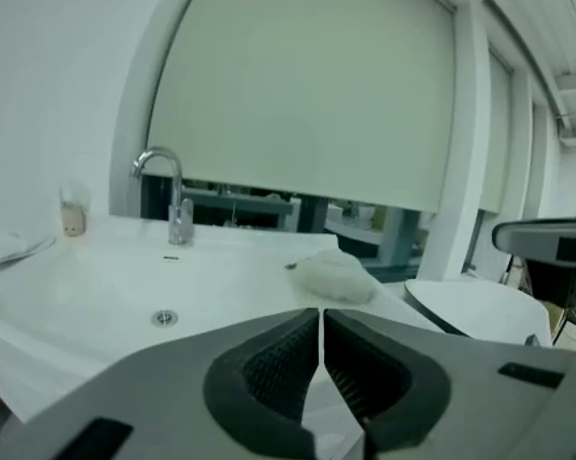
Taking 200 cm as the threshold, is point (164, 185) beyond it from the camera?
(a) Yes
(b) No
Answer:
(b)
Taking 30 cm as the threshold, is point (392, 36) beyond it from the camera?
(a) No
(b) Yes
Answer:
(b)
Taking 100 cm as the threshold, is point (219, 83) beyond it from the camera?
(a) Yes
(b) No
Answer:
(b)
